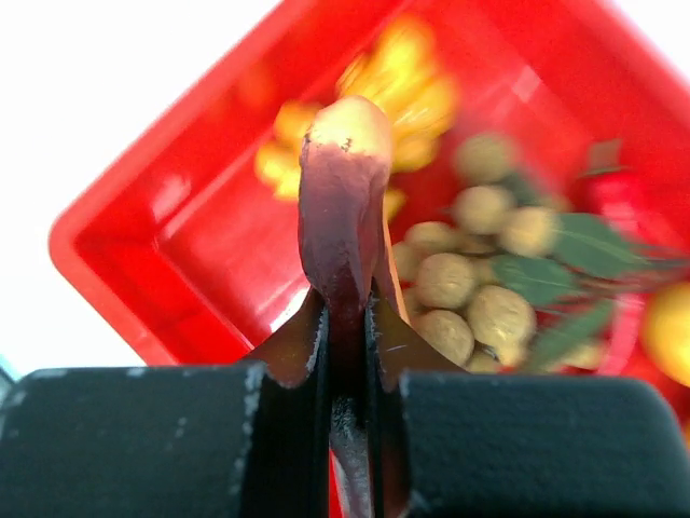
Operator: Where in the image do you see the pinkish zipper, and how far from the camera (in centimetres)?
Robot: No pinkish zipper in view, so I can't say.
